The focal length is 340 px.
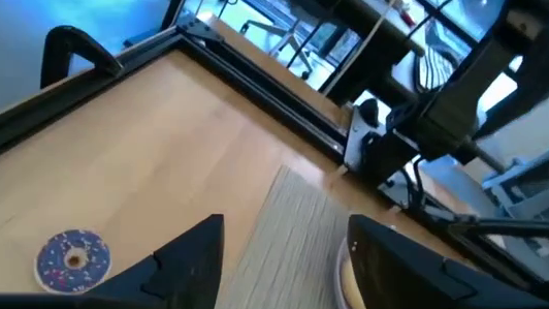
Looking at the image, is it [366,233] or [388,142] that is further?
[388,142]

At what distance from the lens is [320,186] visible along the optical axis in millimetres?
483

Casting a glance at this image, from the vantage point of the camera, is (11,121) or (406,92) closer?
(11,121)

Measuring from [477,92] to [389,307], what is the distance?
46.0 centimetres

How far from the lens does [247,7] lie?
302.1 centimetres

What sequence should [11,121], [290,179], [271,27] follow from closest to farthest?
[11,121] < [290,179] < [271,27]

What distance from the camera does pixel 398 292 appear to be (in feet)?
0.246

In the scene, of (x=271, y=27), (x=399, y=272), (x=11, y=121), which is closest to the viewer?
(x=399, y=272)

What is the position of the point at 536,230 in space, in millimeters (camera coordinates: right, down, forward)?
(390, 115, 513)

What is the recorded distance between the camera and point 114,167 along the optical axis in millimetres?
315

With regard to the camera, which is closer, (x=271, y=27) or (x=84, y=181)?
(x=84, y=181)

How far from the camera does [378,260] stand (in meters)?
0.083

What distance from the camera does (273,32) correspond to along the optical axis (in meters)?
2.838

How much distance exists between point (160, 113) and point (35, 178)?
0.161m

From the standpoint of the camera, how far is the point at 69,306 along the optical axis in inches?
1.29

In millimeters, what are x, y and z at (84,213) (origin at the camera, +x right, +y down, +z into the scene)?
(-162, 50, 271)

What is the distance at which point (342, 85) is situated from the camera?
78.9cm

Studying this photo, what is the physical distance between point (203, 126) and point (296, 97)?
207 millimetres

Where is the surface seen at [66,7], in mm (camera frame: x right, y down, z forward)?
(-1187, -836, 1853)

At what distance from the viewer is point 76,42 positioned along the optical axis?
34.9 centimetres

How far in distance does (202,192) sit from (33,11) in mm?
1952

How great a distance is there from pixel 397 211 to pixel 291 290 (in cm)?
27.0

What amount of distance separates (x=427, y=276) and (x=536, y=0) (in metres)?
0.502
